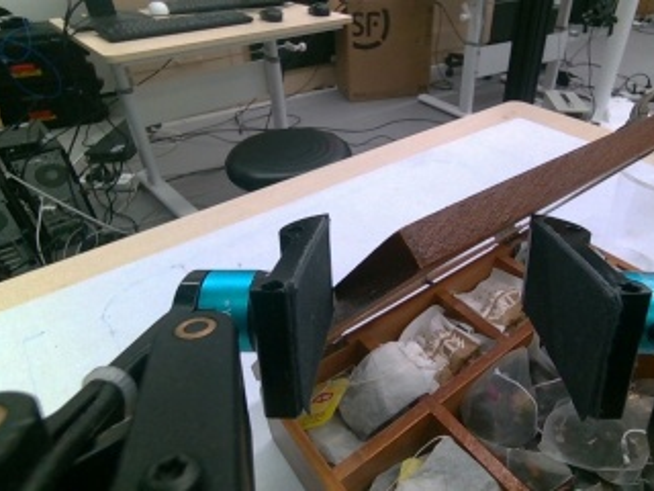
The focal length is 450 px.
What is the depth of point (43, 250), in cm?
131.6
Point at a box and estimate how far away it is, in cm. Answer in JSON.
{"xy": [385, 39], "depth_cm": 249.2}
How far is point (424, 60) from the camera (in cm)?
266.1
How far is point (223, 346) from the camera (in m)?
0.065
